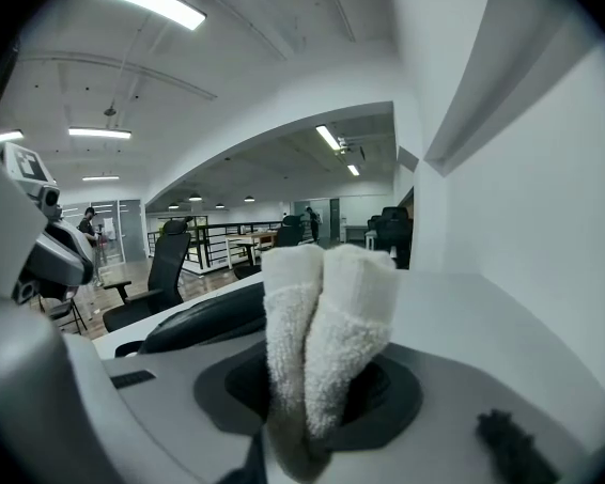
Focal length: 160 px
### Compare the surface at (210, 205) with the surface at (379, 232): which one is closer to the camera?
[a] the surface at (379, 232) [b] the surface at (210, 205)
[a] the surface at (379, 232)

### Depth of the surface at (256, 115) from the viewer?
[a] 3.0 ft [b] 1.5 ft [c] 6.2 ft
[c] 6.2 ft

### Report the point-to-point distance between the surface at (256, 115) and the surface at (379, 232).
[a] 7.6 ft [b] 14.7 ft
[a] 7.6 ft

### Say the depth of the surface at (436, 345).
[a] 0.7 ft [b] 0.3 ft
[a] 0.7 ft

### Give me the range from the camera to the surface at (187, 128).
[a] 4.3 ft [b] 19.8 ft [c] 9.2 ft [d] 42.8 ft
[c] 9.2 ft

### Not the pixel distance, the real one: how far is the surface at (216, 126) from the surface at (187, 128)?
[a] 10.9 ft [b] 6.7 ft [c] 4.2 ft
[c] 4.2 ft

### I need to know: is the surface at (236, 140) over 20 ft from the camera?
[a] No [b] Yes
[a] No

